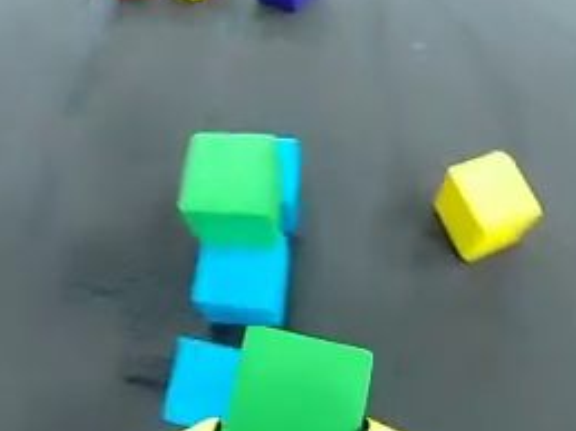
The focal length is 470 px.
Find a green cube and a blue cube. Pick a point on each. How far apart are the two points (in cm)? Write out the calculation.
Green cube: at (302, 387), depth ~ 10.5 cm
Blue cube: at (237, 291), depth ~ 16.9 cm
Offset across the image ~ 2.7 cm
Depth offset = 16.9 - 10.5 = 6.4 cm
Distance = sqrt(offset across the image**2 + depth offset**2) = sqrt(2.7**2 + 6.4**2) = 6.9 cm
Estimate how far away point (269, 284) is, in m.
0.170
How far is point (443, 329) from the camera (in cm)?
19.0
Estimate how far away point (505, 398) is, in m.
0.177
